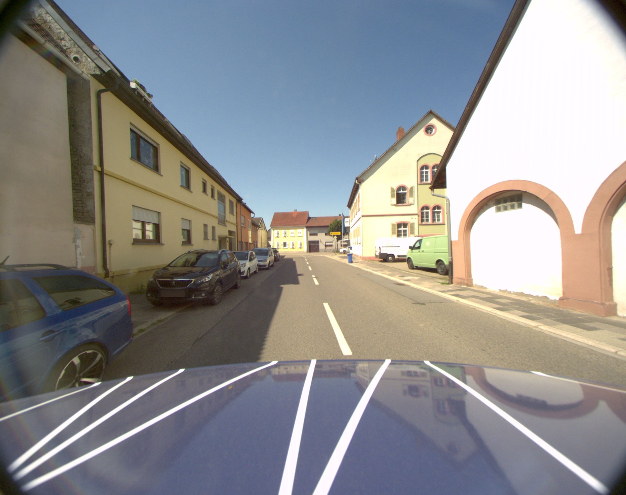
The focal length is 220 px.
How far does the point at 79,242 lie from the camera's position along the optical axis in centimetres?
599

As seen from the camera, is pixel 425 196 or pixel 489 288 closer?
pixel 489 288

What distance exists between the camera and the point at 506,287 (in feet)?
21.1

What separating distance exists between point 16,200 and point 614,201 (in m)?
11.9

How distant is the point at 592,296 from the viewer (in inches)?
173

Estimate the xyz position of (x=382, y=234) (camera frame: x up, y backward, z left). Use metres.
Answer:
(1.56, -22.13, -6.84)

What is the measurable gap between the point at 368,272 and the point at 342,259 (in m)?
11.4

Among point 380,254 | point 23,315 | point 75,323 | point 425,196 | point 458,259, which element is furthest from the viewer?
point 425,196

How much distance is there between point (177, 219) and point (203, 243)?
3300 millimetres

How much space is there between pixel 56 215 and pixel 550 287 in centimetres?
1219

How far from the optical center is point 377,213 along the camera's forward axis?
2210 cm

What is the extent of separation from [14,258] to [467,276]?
1197 centimetres

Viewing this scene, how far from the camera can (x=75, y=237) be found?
19.3 feet

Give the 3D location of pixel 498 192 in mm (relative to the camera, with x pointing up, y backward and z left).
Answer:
(1639, -6294, -5287)

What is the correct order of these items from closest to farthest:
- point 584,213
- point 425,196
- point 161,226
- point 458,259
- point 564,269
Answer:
point 584,213 → point 564,269 → point 458,259 → point 161,226 → point 425,196

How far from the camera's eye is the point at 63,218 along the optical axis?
221 inches

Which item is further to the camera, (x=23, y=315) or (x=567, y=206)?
(x=567, y=206)

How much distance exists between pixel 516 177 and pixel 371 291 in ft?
17.1

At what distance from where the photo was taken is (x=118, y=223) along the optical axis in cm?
725

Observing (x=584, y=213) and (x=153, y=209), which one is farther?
(x=153, y=209)

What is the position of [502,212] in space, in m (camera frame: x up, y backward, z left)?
(1.10, -6.47, -5.55)

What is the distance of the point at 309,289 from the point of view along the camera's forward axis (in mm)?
8434

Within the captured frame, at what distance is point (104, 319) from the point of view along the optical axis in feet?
8.49
